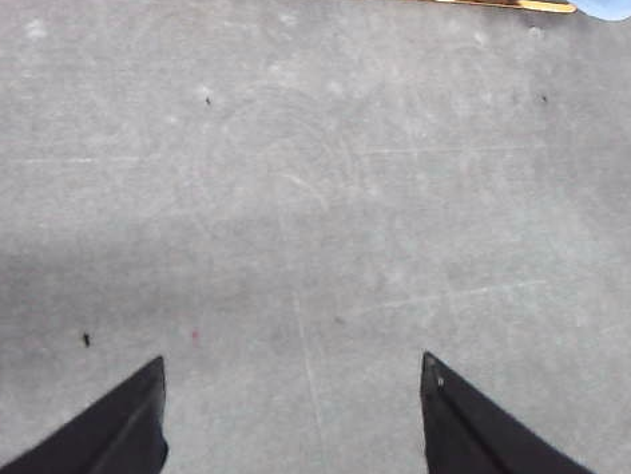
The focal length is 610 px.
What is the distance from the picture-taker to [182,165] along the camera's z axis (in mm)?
278

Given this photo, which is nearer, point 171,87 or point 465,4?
point 171,87

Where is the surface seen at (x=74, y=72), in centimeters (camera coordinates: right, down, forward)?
(-10.8, -7.3, 26.8)

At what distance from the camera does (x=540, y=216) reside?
0.358 meters

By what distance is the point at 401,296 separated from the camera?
12.07 inches

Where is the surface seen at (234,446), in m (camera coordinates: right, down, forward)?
(-0.034, 0.087, 0.255)

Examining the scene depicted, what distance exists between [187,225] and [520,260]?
0.187 meters

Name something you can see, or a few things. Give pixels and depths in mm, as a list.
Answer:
- bare grey table [253, 217]: 285 mm

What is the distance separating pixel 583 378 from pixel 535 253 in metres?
0.072

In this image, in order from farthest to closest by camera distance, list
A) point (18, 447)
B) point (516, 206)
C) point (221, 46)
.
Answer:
point (516, 206)
point (221, 46)
point (18, 447)

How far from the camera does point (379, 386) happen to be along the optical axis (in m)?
0.289

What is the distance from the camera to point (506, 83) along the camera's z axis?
0.376m

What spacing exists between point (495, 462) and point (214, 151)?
222 millimetres

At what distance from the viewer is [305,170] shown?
0.996ft

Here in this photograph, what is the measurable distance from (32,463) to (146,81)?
227 millimetres

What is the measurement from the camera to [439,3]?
372 mm

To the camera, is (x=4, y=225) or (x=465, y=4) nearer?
(x=4, y=225)

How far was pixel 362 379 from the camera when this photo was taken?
0.939ft
